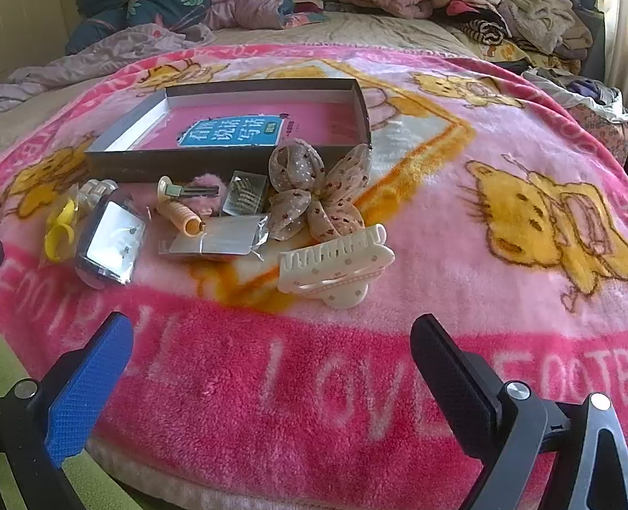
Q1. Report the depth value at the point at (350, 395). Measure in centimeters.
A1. Depth: 19.1 centimeters.

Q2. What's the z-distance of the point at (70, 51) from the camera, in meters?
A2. 0.985 meters.

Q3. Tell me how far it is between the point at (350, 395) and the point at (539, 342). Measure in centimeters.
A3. Just about 13.9 centimeters.

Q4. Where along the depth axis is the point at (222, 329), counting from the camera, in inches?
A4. Close to 8.7 inches.

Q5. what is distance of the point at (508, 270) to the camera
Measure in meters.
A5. About 0.242 meters.

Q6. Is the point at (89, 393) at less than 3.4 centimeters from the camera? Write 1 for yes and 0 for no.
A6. 0

